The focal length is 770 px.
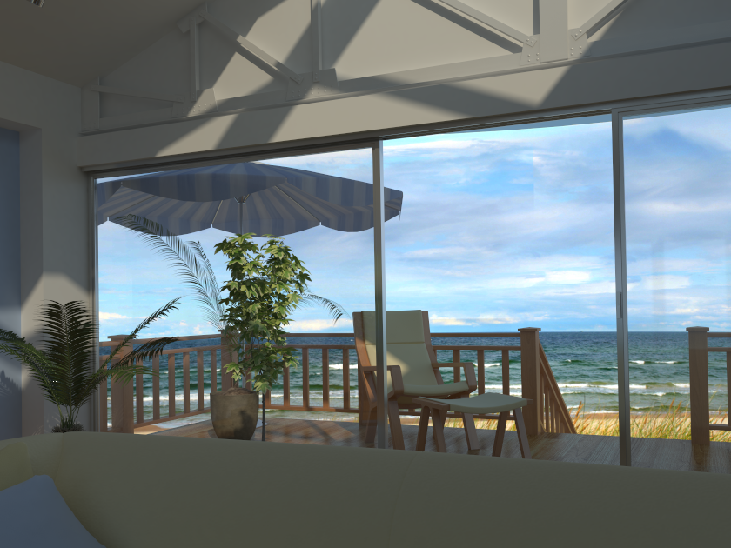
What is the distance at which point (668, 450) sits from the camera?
3.73 meters

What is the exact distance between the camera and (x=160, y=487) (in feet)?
6.38

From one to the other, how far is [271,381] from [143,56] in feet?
8.39

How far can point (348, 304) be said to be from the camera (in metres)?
4.51

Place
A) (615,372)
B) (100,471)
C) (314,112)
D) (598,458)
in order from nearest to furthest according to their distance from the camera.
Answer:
(100,471), (314,112), (598,458), (615,372)

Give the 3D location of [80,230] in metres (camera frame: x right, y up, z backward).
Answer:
(-1.95, 0.30, -5.25)

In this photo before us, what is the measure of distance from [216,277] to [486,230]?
6351mm

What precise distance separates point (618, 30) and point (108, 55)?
3.17m

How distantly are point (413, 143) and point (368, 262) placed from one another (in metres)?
6.62

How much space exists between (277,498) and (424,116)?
284cm

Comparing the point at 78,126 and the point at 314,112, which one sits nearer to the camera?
the point at 314,112

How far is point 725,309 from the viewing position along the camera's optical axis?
366 centimetres

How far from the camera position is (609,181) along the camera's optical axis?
33.6ft

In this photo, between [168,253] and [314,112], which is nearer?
[314,112]

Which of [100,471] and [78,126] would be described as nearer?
[100,471]

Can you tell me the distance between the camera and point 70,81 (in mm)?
5187

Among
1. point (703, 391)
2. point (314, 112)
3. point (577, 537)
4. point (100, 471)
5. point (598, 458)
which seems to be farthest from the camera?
point (598, 458)

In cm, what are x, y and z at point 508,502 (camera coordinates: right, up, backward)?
(30, -48, -162)

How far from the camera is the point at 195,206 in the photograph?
498 cm

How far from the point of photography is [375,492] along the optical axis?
1735 millimetres

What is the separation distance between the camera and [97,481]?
6.66 feet

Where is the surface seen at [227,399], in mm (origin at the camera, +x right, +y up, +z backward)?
(-870, -793, -4832)

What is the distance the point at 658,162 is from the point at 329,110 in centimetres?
181
